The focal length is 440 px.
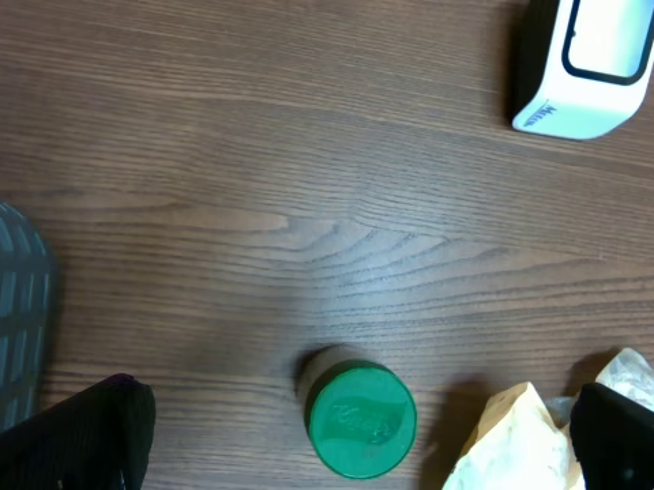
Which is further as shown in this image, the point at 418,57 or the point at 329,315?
the point at 418,57

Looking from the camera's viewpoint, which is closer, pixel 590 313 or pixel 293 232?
pixel 293 232

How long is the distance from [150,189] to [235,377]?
0.152 metres

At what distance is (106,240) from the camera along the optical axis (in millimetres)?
328

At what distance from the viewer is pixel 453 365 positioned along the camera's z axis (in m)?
0.354

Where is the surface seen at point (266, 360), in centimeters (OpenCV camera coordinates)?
(-4.5, 8.6, 33.5)

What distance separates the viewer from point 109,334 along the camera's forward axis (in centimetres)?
32.3

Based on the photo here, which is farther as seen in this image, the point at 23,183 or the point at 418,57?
the point at 418,57

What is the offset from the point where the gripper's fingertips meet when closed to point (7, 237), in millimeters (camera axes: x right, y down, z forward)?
(-167, -38, 139)

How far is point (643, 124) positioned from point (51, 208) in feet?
1.664

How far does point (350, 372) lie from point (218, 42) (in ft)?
0.879

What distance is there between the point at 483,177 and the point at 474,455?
8.65 inches

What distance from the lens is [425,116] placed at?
1.206 feet

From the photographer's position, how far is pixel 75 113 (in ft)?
1.089

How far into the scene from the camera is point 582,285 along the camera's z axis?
37.4 centimetres

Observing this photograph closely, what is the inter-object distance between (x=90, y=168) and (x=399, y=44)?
0.858 ft

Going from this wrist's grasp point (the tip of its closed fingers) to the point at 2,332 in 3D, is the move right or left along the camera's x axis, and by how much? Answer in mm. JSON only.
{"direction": "left", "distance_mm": 165}

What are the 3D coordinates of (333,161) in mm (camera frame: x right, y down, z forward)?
(5, -67, 354)

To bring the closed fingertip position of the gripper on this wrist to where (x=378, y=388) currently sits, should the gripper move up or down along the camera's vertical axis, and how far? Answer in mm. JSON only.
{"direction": "down", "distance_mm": 51}

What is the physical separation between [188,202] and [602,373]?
1.156 ft

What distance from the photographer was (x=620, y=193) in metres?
0.387

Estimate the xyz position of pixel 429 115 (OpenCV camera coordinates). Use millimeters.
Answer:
(87, -110, 368)

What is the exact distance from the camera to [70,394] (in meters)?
0.316

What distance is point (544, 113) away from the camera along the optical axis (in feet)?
1.125

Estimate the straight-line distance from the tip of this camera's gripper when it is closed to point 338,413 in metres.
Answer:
0.173
